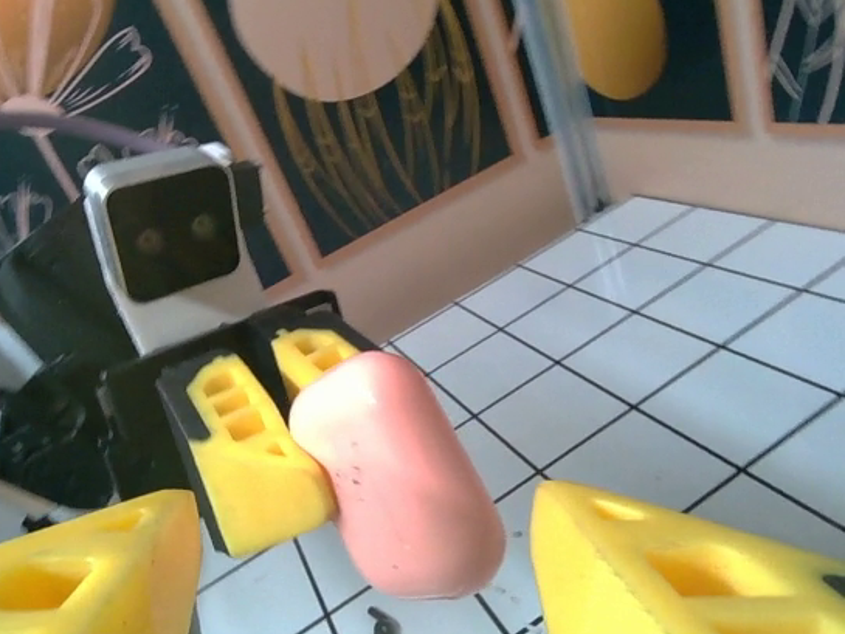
Query: Would the white tile near [732, 402] survive a crop that discards the left half of the image?
Result: yes
Query: Would the white tile near [732, 402] mostly fit inside a crop of the image's right half?
Result: yes
